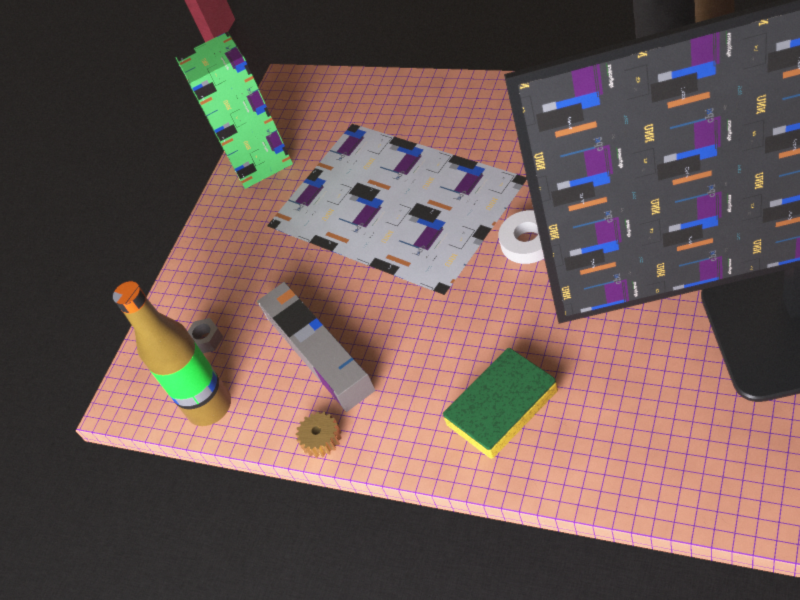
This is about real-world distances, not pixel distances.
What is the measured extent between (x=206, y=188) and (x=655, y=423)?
2.443 feet

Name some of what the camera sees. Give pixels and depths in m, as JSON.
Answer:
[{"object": "bottle", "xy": [174, 358], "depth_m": 1.194}]

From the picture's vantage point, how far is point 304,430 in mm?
1236

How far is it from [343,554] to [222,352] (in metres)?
0.610

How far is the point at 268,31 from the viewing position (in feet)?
9.095

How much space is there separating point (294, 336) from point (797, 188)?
60.0 centimetres

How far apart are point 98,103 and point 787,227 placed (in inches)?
83.34

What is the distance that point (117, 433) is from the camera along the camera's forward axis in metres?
1.324

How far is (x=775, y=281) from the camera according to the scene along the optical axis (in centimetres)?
121.3

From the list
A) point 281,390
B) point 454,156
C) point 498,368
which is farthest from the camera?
point 454,156

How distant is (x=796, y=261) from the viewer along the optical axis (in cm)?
108.8

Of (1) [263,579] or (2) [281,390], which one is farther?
(1) [263,579]

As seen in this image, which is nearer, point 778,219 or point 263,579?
point 778,219

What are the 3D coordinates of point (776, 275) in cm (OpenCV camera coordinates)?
(42.8, -2.8, 121.8)

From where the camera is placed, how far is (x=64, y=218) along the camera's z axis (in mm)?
2527

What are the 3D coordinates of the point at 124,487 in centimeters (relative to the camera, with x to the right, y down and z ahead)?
(-52.0, 35.4, 202.3)

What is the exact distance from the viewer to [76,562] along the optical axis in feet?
6.397

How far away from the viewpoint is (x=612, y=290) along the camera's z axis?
3.576ft
